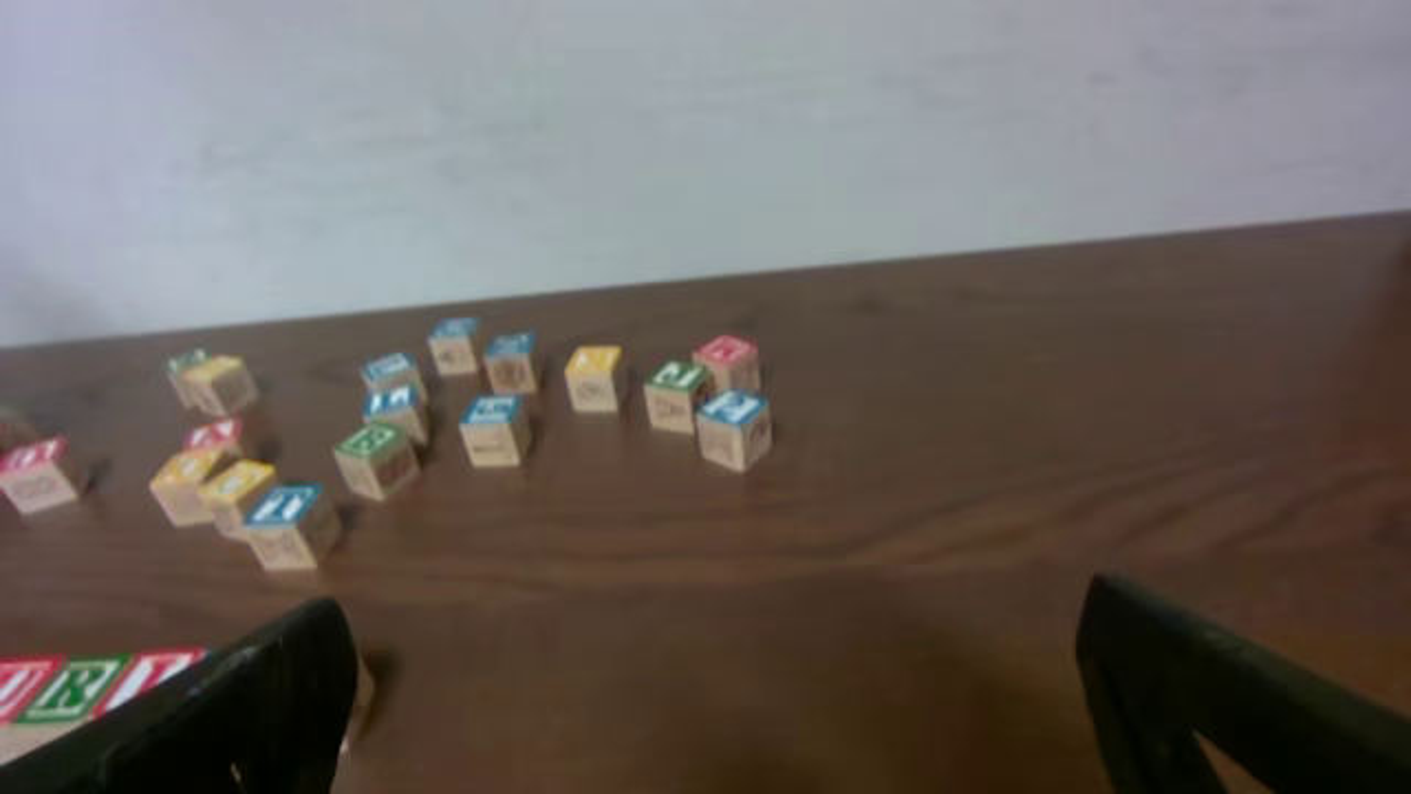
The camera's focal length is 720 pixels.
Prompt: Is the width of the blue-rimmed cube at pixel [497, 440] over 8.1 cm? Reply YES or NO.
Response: NO

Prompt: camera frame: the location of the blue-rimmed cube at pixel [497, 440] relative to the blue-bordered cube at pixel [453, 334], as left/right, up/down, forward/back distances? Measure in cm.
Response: right: 5.9 cm / down: 6.8 cm / back: 10.0 cm

